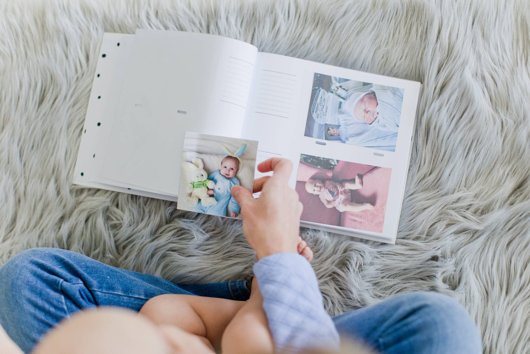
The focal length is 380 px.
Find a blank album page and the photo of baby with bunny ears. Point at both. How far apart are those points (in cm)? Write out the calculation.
Blank album page: pixel (172, 104), depth: about 60.3 cm
Photo of baby with bunny ears: pixel (215, 173), depth: about 55.6 cm
Gap in the image plane: about 13.2 cm
Depth gap = 60.3 - 55.6 = 4.7 cm
Straight-line distance = sqrt(gap in the image plane^2 + depth gap^2) = sqrt(13.2^2 + 4.7^2) = 14.0 cm
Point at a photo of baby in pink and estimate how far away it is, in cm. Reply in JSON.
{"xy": [343, 192], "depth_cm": 60.8}
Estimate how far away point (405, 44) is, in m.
0.634
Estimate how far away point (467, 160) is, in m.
0.613
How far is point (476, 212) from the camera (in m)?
0.604
